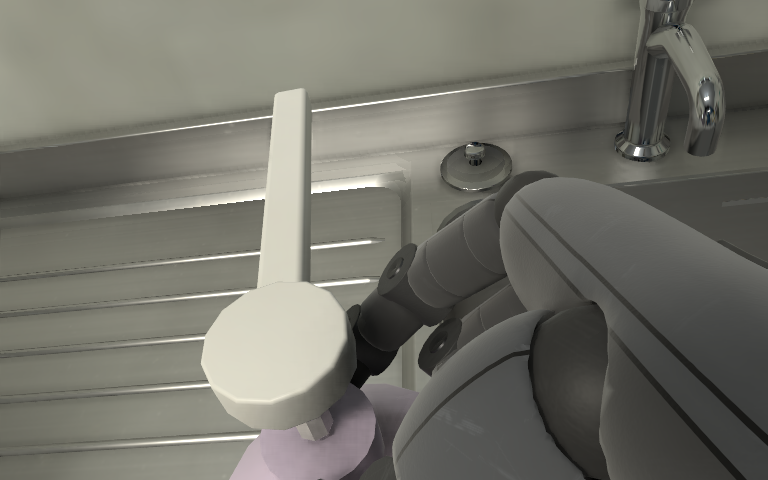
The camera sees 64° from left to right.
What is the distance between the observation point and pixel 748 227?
22.55 inches

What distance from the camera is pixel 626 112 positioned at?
0.588m

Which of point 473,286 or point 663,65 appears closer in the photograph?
point 473,286

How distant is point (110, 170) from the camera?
2.138 feet

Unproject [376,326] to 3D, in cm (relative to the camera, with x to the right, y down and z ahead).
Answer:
(-0.2, 2.4, 17.2)

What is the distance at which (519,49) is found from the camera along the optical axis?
559 mm

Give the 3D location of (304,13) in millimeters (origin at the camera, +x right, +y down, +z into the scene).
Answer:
(-69, -197, 537)

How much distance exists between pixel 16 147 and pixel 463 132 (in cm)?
45.8

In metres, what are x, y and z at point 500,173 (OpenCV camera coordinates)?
(0.107, -0.061, 0.567)

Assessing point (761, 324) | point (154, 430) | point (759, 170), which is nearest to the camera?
point (761, 324)

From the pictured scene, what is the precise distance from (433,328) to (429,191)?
0.507 feet

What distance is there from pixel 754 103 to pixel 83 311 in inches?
25.44

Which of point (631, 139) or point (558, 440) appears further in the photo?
point (631, 139)

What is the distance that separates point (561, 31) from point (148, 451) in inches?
18.90

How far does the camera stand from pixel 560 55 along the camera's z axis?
563mm

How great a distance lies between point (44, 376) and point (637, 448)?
54.7cm

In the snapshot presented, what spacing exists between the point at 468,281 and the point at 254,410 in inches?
2.31

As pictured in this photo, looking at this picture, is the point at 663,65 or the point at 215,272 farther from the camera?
the point at 215,272

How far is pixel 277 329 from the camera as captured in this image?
5.47 inches

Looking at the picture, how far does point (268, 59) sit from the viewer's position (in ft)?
1.871

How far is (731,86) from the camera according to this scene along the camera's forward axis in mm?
566

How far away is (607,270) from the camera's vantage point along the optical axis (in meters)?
0.089

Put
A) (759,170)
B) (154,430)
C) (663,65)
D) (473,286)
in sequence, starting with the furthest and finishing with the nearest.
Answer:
1. (759,170)
2. (663,65)
3. (154,430)
4. (473,286)
